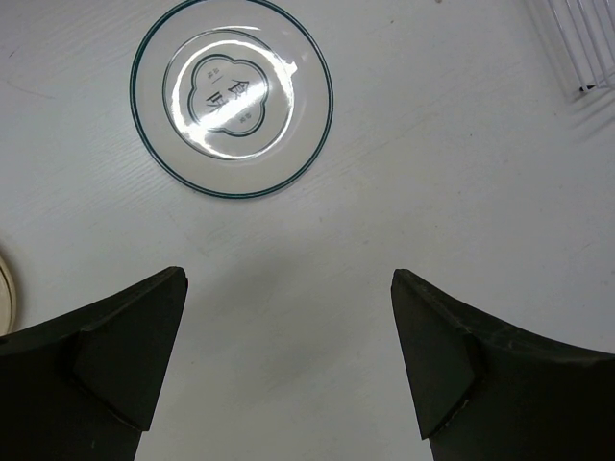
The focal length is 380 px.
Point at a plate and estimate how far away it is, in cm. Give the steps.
Pixel: (232, 90)
Edge pixels: (131, 98), (332, 98)
Size in pixels = 332 - 131 = 201 px
Actual size ≈ 18.8 cm
Distance from the camera = focal length · actual size / size in pixels = 380 · 18.8 / 201 = 35.5 cm
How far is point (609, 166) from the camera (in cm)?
43.6
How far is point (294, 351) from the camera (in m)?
0.39
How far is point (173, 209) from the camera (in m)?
0.36
